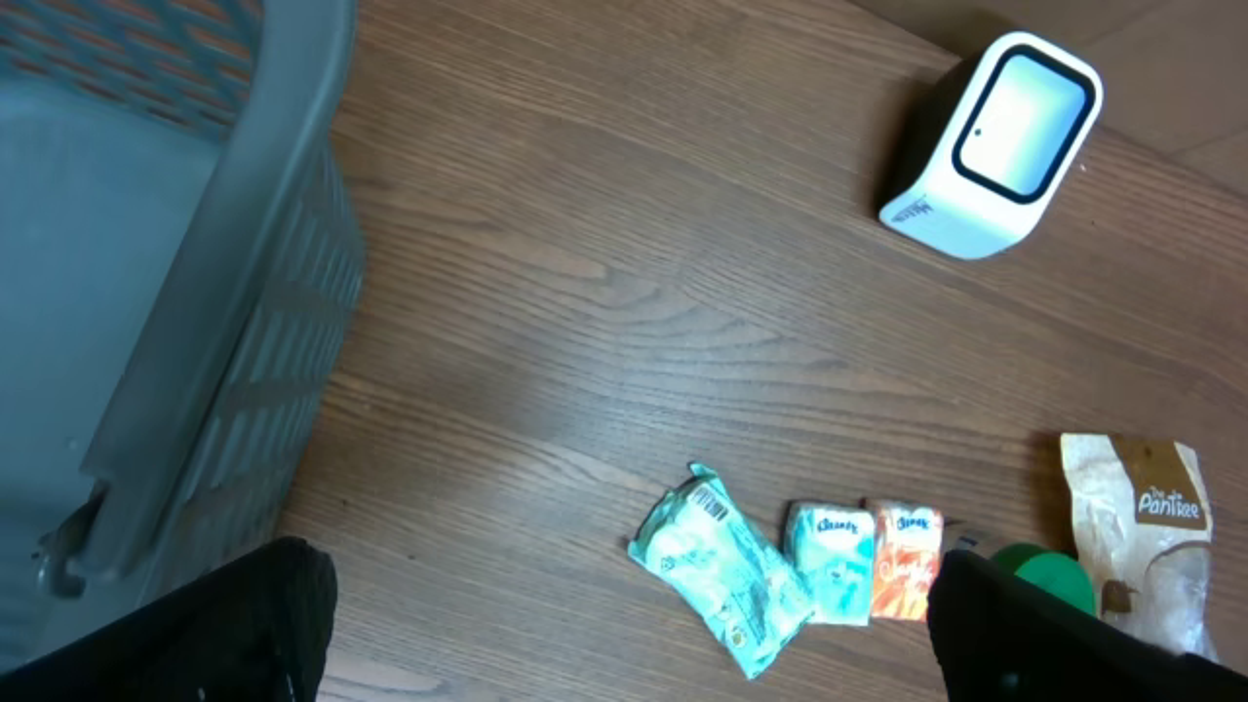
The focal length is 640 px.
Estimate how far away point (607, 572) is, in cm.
41.8
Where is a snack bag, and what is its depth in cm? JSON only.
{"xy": [907, 525], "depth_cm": 42.9}
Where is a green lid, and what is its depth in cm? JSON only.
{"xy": [1042, 566], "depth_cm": 38.4}
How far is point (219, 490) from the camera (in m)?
0.206
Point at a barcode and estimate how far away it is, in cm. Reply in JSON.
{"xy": [704, 496], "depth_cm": 41.0}
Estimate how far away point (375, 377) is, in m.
0.395
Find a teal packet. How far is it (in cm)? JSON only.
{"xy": [699, 545], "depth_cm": 40.7}
